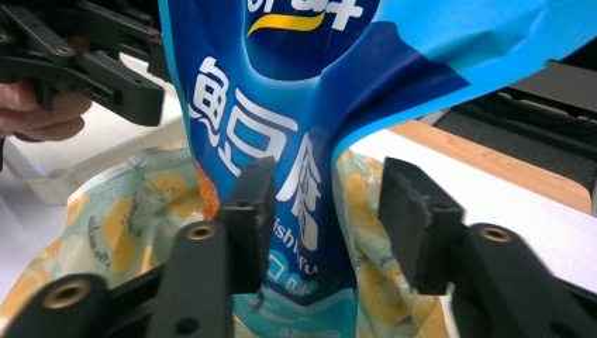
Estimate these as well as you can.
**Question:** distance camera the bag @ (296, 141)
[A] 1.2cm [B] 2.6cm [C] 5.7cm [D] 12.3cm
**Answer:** [D]

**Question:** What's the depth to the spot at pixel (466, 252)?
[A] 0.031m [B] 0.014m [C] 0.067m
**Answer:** [C]

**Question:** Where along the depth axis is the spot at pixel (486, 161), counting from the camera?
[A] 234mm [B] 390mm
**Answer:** [B]

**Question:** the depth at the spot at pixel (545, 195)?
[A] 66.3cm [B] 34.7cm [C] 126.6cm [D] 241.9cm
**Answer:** [B]

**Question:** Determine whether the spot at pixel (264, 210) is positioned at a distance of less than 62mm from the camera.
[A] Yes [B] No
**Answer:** [B]

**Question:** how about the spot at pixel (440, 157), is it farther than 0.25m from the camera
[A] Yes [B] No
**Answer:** [A]

